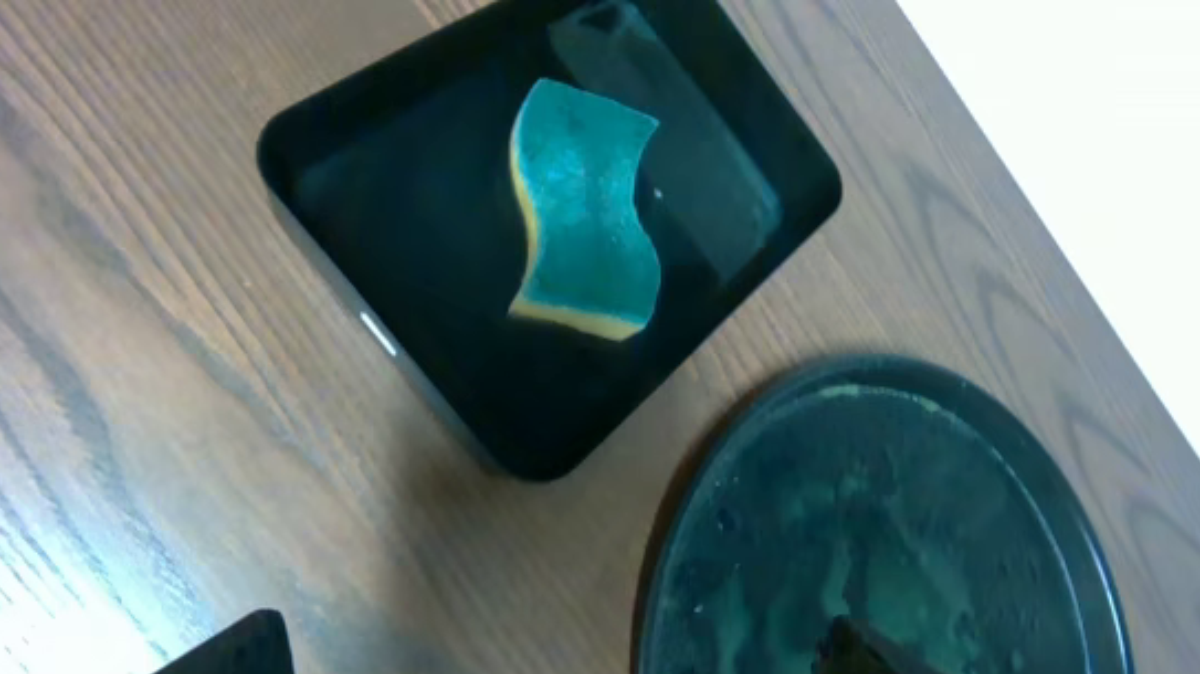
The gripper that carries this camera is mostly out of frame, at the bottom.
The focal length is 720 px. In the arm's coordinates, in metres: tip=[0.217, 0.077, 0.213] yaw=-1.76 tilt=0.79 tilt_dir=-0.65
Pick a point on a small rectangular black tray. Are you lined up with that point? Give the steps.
Small rectangular black tray: at (385, 222)
Where the gripper would land if it went straight down: (331, 593)
Error right in the picture ≈ 0.011 m
Error up in the picture ≈ 0.165 m
Picture right, in the arm's axes = (cos(yaw), sin(yaw)) = (cos(-1.76), sin(-1.76)) = (-0.188, -0.982)
Picture up, in the arm's axes = (-sin(yaw), cos(yaw)) = (0.982, -0.188)
Move = error right × picture right + error up × picture up = 0.011 × (-0.188, -0.982) + 0.165 × (0.982, -0.188) = (0.160, -0.042) m
Goal = tip + move = (0.217, 0.077) + (0.160, -0.042) = (0.377, 0.035) m
Distance to move = √(0.160² + (-0.042)²) = 0.165 m
Lined up (within 0.02 m)? 0.165 ≥ 0.02, so no
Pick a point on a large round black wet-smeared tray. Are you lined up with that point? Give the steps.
Large round black wet-smeared tray: at (904, 551)
Where the gripper would land if it went straight down: (331, 593)
Error right in the picture ≈ 0.317 m
Error up in the picture ≈ 0.022 m
Picture right, in the arm's axes = (cos(yaw), sin(yaw)) = (cos(-1.76), sin(-1.76)) = (-0.188, -0.982)
Picture up, in the arm's axes = (-sin(yaw), cos(yaw)) = (0.982, -0.188)
Move = error right × picture right + error up × picture up = 0.317 × (-0.188, -0.982) + 0.022 × (0.982, -0.188) = (-0.038, -0.315) m
Goal = tip + move = (0.217, 0.077) + (-0.038, -0.315) = (0.179, -0.238) m
Distance to move = √((-0.038)² + (-0.315)²) = 0.317 m
Lined up (within 0.02 m)? 0.317 ≥ 0.02, so no
